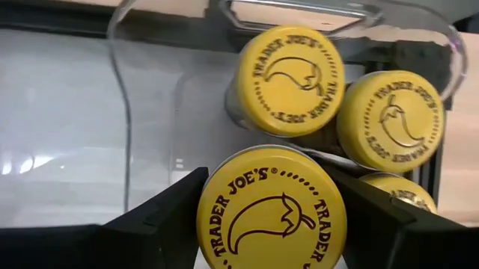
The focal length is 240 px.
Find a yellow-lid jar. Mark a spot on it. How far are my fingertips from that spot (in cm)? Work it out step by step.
Where the fingertips would meet: at (266, 176), depth: about 10.9 cm
Yellow-lid jar: at (285, 93), depth: about 10.7 cm
Ahead = object depth - fingertip depth = 10.7 - 10.9 = -0.2 cm
Right of the fingertips: about 0.8 cm
Down from the fingertips: about -3.7 cm
Total distance = sqrt(ahead^2 + right^2 + down^2) = sqrt((-0.2)^2 + 0.8^2 + (-3.7)^2) = 3.8 cm
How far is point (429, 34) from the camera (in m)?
0.24
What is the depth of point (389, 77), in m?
0.11
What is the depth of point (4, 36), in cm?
19.6
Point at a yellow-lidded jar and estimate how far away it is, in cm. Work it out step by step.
Location: (272, 214)
Edges: (198, 206), (343, 206)
Size in the image = 343 - 198 = 145 px
Physical size: about 4.5 cm
Depth = focal length * physical size / size in the image = 240 * 4.5 / 145 = 7.4 cm
